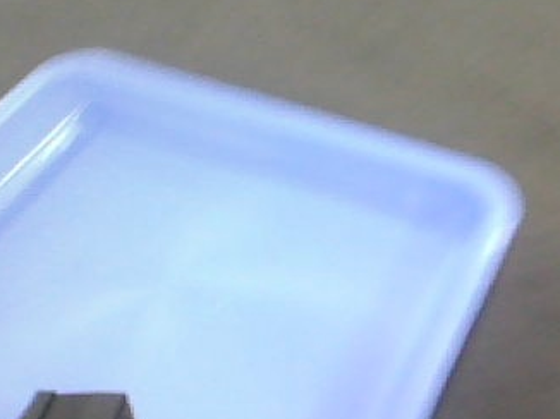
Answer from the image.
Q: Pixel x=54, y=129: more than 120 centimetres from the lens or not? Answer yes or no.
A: no
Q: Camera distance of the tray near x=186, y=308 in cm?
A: 47.0 centimetres
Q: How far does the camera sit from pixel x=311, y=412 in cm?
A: 41.1 centimetres
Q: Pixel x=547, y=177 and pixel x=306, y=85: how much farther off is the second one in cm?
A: 9.2 centimetres
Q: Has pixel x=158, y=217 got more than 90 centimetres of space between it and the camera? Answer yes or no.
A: no
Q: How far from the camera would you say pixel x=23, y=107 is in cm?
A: 56.0 centimetres
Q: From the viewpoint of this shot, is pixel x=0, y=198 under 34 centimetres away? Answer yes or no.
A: no
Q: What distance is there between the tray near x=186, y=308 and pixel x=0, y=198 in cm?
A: 15.2 centimetres
